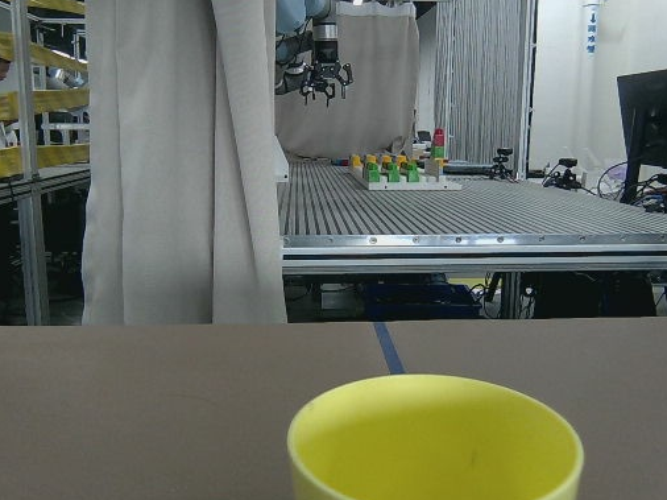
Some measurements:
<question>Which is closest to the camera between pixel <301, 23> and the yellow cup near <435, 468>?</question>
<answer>the yellow cup near <435, 468></answer>
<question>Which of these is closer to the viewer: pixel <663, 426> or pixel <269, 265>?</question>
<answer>pixel <663, 426></answer>
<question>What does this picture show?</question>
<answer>It shows a robotics workspace with a yellow cup up front and a metal table, curtains and a robotic gripper behind it.</answer>
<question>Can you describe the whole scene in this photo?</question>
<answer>A yellow cup stands in the foreground near a flat brownish surface with a blue strip on it. Behind it are a pale curtain and a ridged metal table holding a white rack of colorful pieces, with a robotic gripper hanging above. Shelving with yellow edges is on the left, and a dark monitor is on the right.</answer>
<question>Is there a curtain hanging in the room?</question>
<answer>Yes, pale curtains are hanging in the room.</answer>
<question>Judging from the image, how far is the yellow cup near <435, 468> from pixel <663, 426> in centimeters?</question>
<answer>around 21.9 cm</answer>
